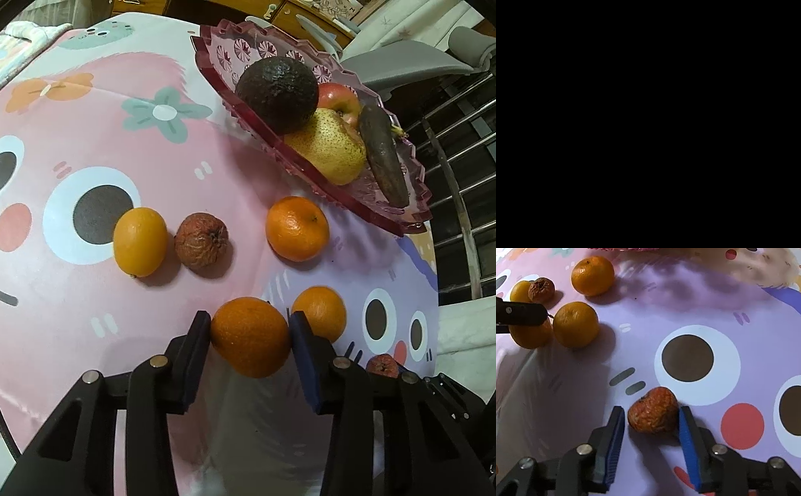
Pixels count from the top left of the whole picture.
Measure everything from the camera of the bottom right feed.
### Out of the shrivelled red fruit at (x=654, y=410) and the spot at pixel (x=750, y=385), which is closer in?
The shrivelled red fruit at (x=654, y=410) is nearer.

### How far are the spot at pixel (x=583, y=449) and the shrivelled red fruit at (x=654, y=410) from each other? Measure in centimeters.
~4.5 cm

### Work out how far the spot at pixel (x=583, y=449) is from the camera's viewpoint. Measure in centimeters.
Approximately 7.8 cm.

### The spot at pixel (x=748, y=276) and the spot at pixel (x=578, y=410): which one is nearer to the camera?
The spot at pixel (x=578, y=410) is closer to the camera.

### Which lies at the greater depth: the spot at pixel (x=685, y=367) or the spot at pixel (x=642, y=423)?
The more distant is the spot at pixel (x=685, y=367).

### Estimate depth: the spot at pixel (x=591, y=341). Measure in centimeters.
The spot at pixel (x=591, y=341) sits about 16.9 cm away.

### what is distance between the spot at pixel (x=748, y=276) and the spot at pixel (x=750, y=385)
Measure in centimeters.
Approximately 12.3 cm.

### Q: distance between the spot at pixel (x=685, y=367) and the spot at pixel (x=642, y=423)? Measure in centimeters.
Best guess: 5.9 cm.

